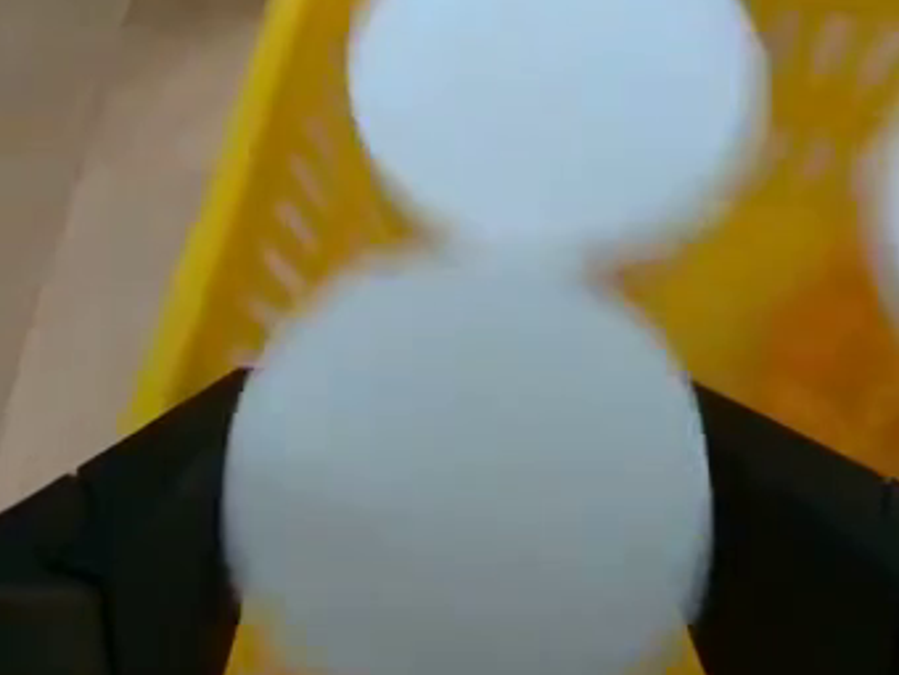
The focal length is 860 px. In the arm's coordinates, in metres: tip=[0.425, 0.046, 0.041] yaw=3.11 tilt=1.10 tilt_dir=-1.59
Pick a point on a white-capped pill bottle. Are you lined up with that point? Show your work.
White-capped pill bottle: pixel (464, 480)
Where the gripper would land, going straight down: (457, 411)
Offset right in the picture ≈ -0.001 m
Offset up in the picture ≈ -0.022 m
Picture right, in the arm's axes = (cos(yaw), sin(yaw)) = (cos(3.11), sin(3.11)) = (-1.000, 0.032)
Picture up, in the arm's axes = (-sin(yaw), cos(yaw)) = (-0.032, -1.000)
Move = offset right · picture right + offset up · picture up = -0.001 · (-1.000, 0.032) + (-0.022) · (-0.032, -1.000) = (0.002, 0.022) m
Target = tip + move = (0.425, 0.046) + (0.002, 0.022) = (0.427, 0.068) m
Distance to move = √(0.002² + 0.022²) = 0.022 m
Lined up (within 0.02 m)? 0.022 ≥ 0.02, so no
